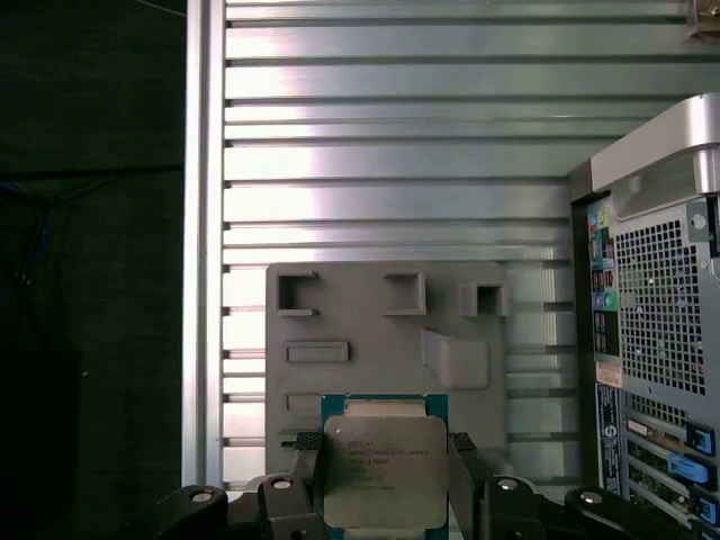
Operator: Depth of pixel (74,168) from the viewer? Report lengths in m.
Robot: 1.281 m
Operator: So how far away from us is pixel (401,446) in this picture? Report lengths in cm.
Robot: 15.1 cm
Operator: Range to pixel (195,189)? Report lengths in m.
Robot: 0.420 m
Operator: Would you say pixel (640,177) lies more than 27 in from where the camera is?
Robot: No
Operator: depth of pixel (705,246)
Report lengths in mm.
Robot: 263 mm
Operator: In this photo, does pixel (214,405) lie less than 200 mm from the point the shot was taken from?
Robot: No
